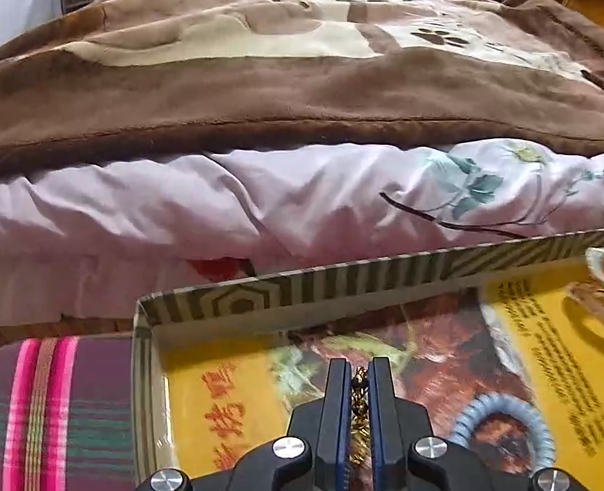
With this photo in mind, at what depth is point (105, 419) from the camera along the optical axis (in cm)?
15.4

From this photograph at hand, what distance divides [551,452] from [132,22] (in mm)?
863

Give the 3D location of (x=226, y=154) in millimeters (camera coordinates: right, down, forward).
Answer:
(-76, -89, 379)

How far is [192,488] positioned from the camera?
69 millimetres

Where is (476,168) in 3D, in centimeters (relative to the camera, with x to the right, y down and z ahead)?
(18.2, -8.3, 38.4)

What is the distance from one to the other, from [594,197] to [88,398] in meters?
0.522

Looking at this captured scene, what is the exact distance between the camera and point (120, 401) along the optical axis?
6.35 inches

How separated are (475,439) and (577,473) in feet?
0.186

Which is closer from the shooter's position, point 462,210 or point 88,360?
point 88,360

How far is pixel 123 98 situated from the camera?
0.438 m

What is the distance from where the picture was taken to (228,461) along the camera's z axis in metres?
0.142

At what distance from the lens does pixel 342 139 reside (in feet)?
1.331

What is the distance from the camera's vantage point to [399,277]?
0.186m

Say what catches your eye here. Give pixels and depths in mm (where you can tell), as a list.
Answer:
- gold chain [361, 390]
- yellow tray [301, 288]: 177 mm
- blue coil ring [505, 428]

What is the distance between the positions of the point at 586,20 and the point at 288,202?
1.452 meters

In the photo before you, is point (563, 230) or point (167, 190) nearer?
point (167, 190)

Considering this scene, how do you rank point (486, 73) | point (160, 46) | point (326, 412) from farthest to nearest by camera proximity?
1. point (486, 73)
2. point (160, 46)
3. point (326, 412)

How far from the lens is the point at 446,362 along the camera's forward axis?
0.173 metres
